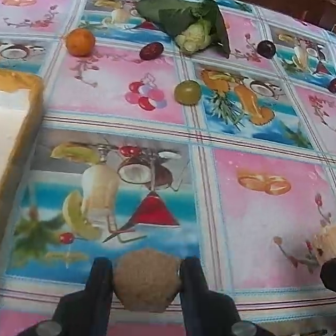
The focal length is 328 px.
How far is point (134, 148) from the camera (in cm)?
25.9
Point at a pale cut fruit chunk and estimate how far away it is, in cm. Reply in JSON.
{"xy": [147, 279], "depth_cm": 11.0}
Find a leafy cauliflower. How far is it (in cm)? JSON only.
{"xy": [195, 26], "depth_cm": 35.6}
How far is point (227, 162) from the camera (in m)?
0.270
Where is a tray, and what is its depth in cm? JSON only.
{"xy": [11, 157], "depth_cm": 17.8}
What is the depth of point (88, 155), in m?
0.245
